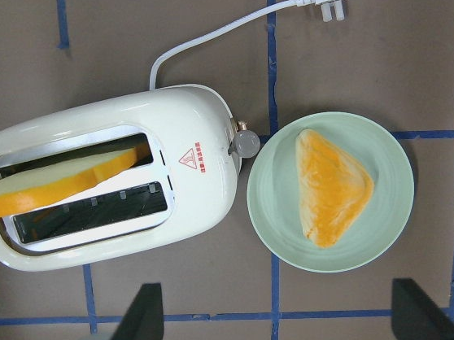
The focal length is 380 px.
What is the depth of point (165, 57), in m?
0.440
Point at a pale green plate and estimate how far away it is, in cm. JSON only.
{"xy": [272, 192], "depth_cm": 47.1}
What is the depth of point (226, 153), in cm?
31.4
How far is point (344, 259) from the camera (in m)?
0.475
